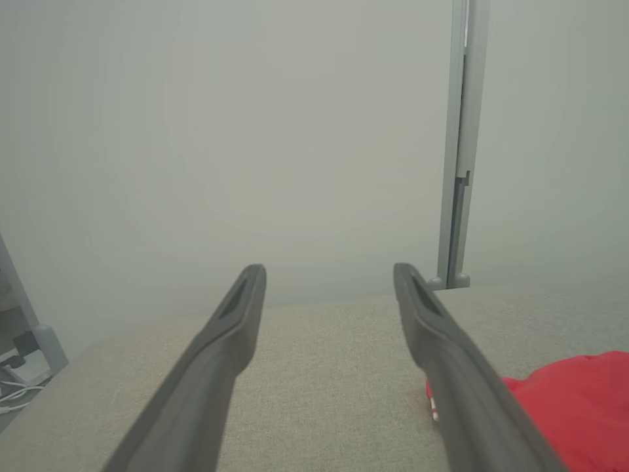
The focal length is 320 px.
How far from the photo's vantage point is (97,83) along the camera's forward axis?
0.617 metres

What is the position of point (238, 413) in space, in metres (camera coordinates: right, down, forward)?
(-0.074, 0.174, 0.308)

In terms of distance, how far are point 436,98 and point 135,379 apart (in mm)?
726

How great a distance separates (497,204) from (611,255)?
400mm

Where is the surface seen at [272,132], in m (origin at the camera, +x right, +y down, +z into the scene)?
(-0.085, -0.213, 0.674)

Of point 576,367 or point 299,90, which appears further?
point 299,90

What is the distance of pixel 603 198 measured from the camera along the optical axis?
2.484 ft

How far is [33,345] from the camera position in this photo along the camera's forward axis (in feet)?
3.238

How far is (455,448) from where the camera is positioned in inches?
2.48

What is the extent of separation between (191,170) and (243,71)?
0.718 ft

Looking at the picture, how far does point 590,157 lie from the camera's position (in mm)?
725

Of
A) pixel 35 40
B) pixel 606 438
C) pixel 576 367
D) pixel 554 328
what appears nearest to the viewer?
pixel 606 438

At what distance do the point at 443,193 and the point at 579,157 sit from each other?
346 mm

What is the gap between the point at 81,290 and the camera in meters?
0.729

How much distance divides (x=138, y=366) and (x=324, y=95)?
22.46 inches

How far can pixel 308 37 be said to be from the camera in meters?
0.630

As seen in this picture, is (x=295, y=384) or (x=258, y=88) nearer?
(x=295, y=384)

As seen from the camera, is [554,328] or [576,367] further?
[554,328]

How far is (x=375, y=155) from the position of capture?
27.68 inches

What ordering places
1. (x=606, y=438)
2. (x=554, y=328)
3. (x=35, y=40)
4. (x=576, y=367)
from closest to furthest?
(x=606, y=438) < (x=576, y=367) < (x=554, y=328) < (x=35, y=40)

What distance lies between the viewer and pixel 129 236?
0.705 m

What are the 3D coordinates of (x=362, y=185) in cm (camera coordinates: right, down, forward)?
(10.9, -11.3, 71.9)

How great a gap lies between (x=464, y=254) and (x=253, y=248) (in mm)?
521
